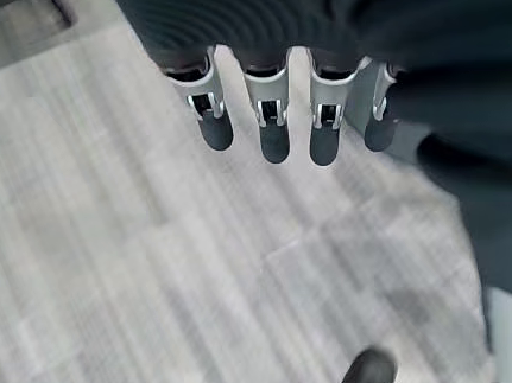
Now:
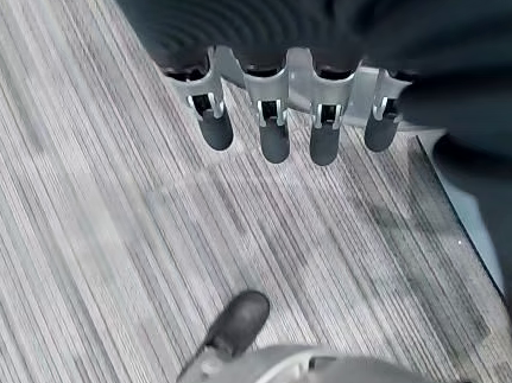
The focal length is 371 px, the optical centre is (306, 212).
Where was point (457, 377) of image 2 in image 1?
out of view
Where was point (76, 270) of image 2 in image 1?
[207, 335]
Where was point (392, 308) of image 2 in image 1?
out of view
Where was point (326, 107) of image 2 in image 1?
on the gripper
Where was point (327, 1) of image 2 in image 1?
on the gripper
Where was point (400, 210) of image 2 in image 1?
out of view
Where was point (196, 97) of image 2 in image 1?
on the gripper
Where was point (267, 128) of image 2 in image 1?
on the gripper
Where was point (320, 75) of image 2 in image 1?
on the gripper
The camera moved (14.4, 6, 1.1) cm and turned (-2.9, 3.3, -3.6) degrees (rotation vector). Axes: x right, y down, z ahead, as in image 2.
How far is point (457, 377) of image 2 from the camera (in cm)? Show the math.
In image 1: out of view, so can't triangulate
Estimated depth ≈ 58.5 cm
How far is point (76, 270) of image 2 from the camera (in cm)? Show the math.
In image 1: (207, 335)
Lens distortion: small
With the camera's turn undone = (207, 335) rotated by (2.9, -3.3, 3.6) degrees = (178, 309)
Shift in x = 178 - 76 = 102 px
Pixels from centre = 178 - 306 = -128 px
Depth = (focal length · move right - pixels from centre · move ahead) / shift = (371 · 14.4 - (-128) · 1.1) / 102 = (5342.4 - (-140.8)) / 102 = 5483.2 / 102 = 53.8 cm
